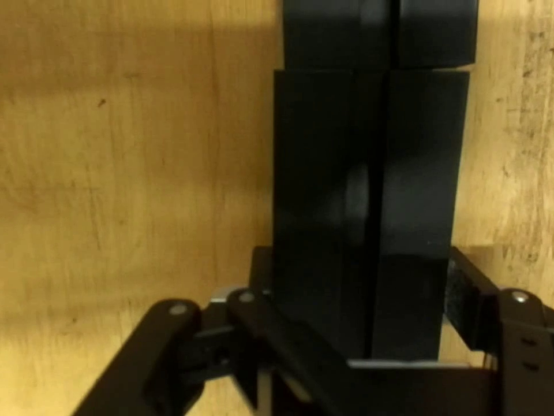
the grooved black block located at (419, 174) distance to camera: 0.143 m
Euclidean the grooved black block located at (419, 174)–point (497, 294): 0.045 m
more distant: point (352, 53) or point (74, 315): point (74, 315)
